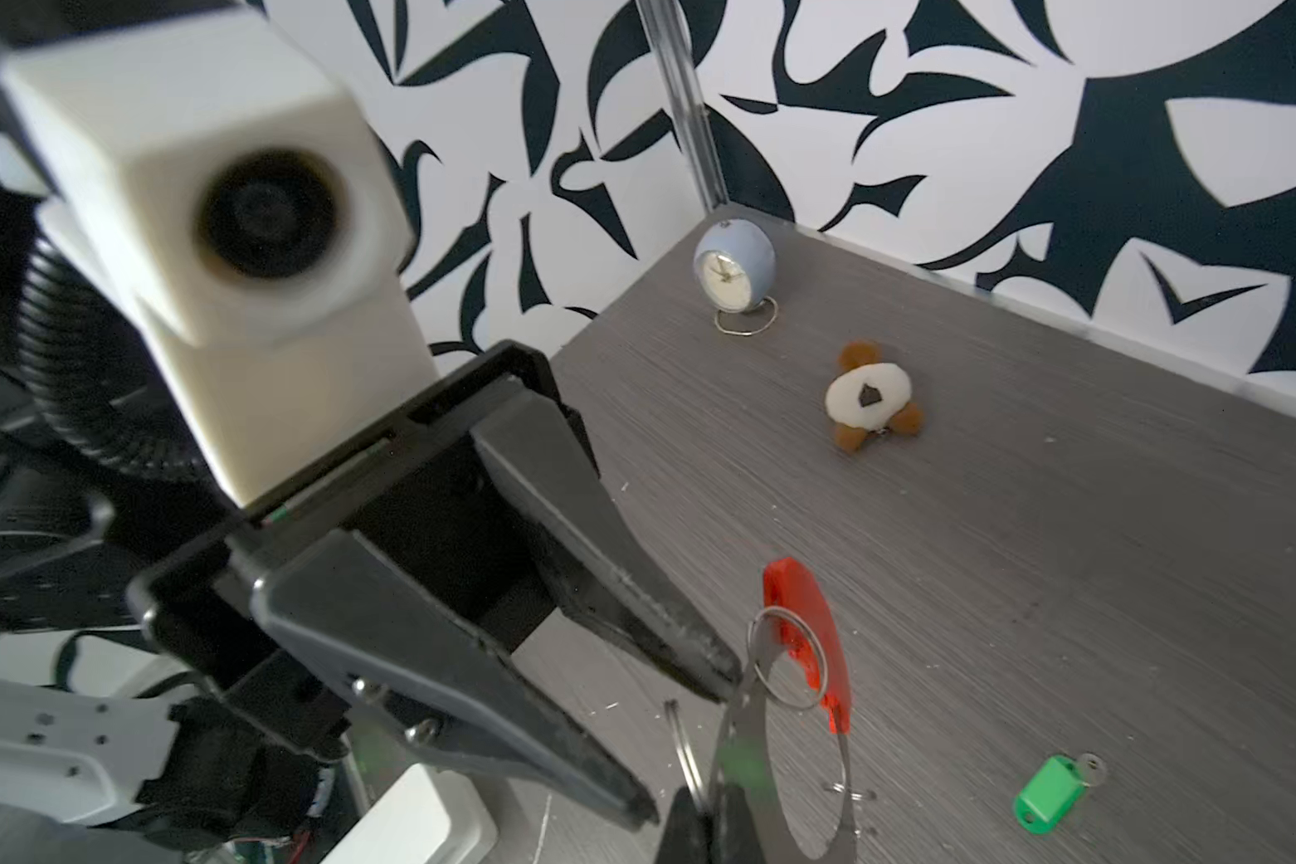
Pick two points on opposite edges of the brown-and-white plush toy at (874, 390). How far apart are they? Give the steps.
Actual size ≈ 7.6 cm
Edges: (825, 405), (909, 380)
Apparent size = √((909 − 825)² + (405 − 380)²) = 88 px
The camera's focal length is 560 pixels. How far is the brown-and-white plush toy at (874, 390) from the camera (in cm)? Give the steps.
Depth = focal length × actual size ÷ apparent size = 560 × 7.6 ÷ 88 = 48.4 cm
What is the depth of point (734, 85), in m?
0.671
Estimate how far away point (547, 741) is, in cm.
10.1
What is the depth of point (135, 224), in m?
0.067
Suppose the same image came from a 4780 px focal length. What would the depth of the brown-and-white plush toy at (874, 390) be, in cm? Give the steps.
Depth = focal length × actual size ÷ apparent size = 4780 × 7.6 ÷ 88 = 412.8 cm
